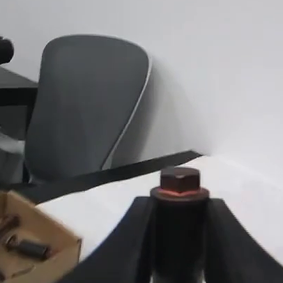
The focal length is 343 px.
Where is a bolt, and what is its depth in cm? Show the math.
Pixel: (179, 181)
Endpoints: (160, 180), (200, 180)
Apparent span = 200 - 160 = 40 px
Physical span ~ 1.3 cm
Distance from the camera = focal length * physical span / apparent span = 343 * 1.3 / 40 = 11.1 cm
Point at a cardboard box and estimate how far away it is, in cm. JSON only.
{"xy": [66, 246], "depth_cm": 42.1}
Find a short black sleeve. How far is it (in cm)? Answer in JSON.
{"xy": [175, 259], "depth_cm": 10.7}
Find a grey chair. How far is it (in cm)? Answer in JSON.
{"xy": [87, 104], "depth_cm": 100.2}
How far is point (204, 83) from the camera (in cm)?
87.4
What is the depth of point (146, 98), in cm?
101.5
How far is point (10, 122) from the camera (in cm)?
130.4
